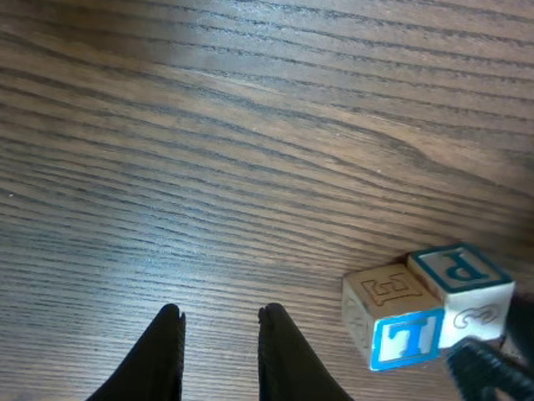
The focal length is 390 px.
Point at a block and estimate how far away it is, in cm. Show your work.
Location: (393, 312)
Opposite edges: (383, 268), (403, 365)
Size in pixels = √((403 - 383)² + (365 - 268)²) = 99 px
Real size ≈ 4.1 cm
Depth = focal length · real size / size in pixels = 390 · 4.1 / 99 = 16.2 cm
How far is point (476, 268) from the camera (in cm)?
16.3
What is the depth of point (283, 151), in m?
0.148
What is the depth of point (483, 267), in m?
0.164
